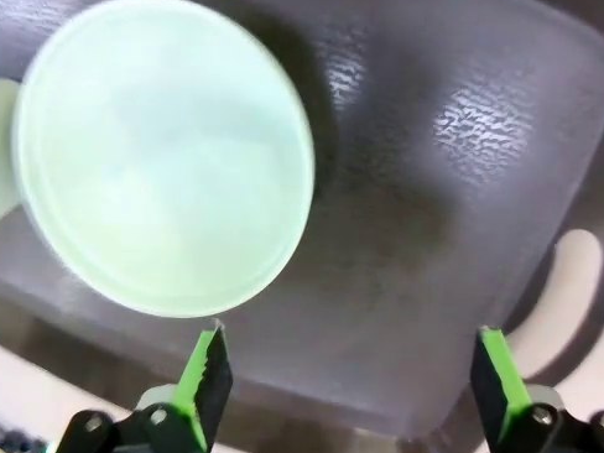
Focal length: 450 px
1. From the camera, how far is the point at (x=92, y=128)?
~18.4 cm.
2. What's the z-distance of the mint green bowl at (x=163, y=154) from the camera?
~18.7 cm.
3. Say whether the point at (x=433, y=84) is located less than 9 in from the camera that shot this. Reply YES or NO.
YES.
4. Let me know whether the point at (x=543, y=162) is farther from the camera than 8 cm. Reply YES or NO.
YES.
